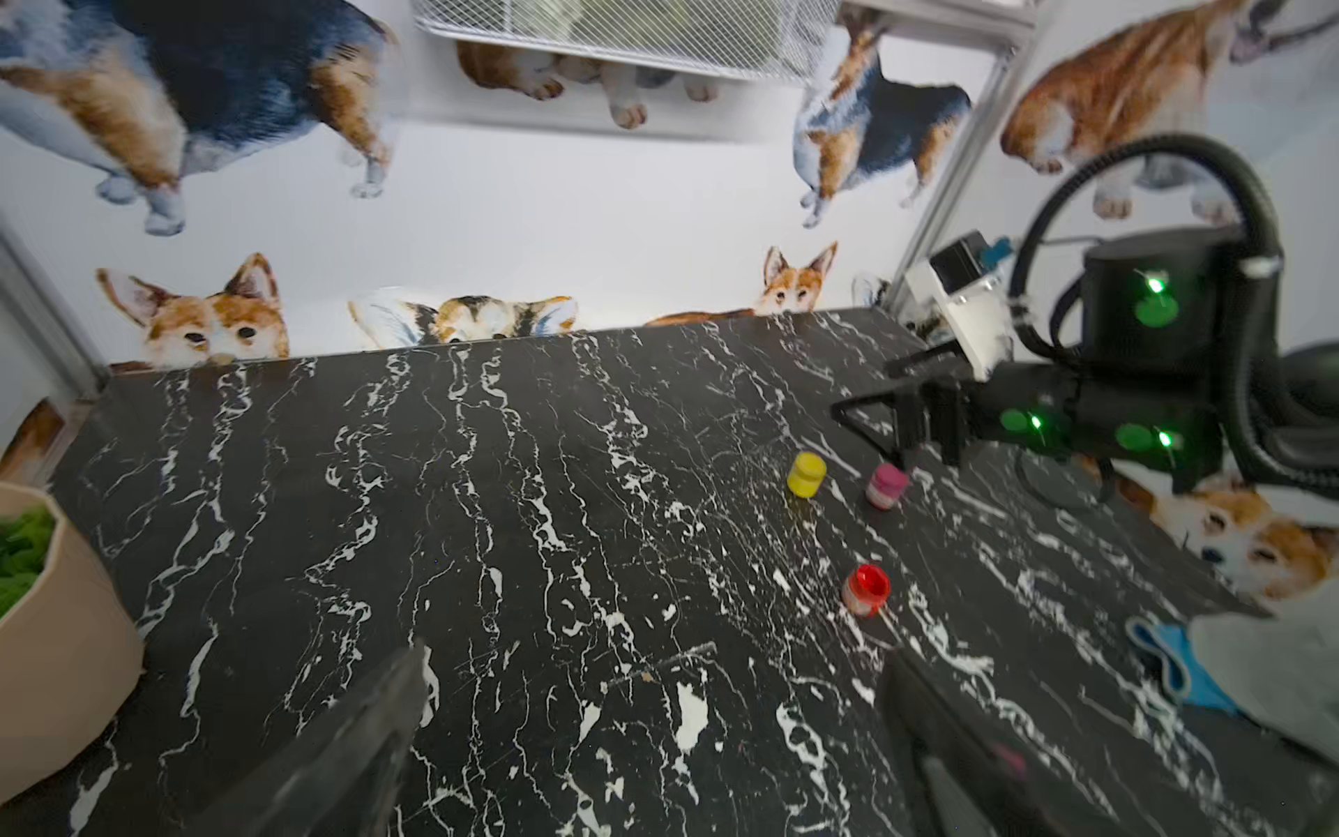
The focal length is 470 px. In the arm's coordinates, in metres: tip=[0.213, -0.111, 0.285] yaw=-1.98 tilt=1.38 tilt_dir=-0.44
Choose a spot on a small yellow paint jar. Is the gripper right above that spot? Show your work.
Small yellow paint jar: at (811, 469)
Going straight down, the gripper lands: below the picture
Gap right in the picture: about 0.207 m
Gap up in the picture: about 0.310 m
Picture right, in the arm's axes = (cos(yaw), sin(yaw)) = (cos(-1.98), sin(-1.98)) = (-0.398, -0.917)
Picture up, in the arm's axes = (-sin(yaw), cos(yaw)) = (0.917, -0.398)
Move = gap right * picture right + gap up * picture up = 0.207 * (-0.398, -0.917) + 0.310 * (0.917, -0.398) = (0.202, -0.313) m
New position = tip + move = (0.213, -0.111) + (0.202, -0.313) = (0.415, -0.424) m
Length of the move = sqrt(0.202^2 + (-0.313)^2) = 0.373 m
Lined up (within 0.02 m)? 0.373 >= 0.02, so no
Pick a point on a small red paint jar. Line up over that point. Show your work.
Small red paint jar: at (867, 588)
Going straight down, the gripper lands: below the picture
Gap right in the picture: about 0.233 m
Gap up in the picture: about 0.190 m
Picture right, in the arm's axes = (cos(yaw), sin(yaw)) = (cos(-1.98), sin(-1.98)) = (-0.398, -0.917)
Picture up, in the arm's axes = (-sin(yaw), cos(yaw)) = (0.917, -0.398)
Move = gap right * picture right + gap up * picture up = 0.233 * (-0.398, -0.917) + 0.190 * (0.917, -0.398) = (0.081, -0.289) m
New position = tip + move = (0.213, -0.111) + (0.081, -0.289) = (0.294, -0.400) m
Length of the move = sqrt(0.081^2 + (-0.289)^2) = 0.300 m
Lined up to begin with (within 0.02 m)? 0.300 >= 0.02, so no
